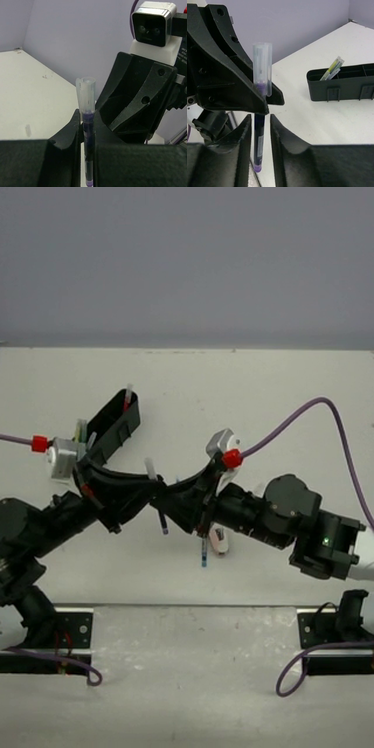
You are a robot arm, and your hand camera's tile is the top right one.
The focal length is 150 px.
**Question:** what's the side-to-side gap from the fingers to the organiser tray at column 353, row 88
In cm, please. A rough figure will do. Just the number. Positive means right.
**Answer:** +26

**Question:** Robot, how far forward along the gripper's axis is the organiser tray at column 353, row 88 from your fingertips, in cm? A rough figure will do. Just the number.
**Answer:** 22

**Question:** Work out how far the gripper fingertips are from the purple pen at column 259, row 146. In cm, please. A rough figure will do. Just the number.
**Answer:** 3

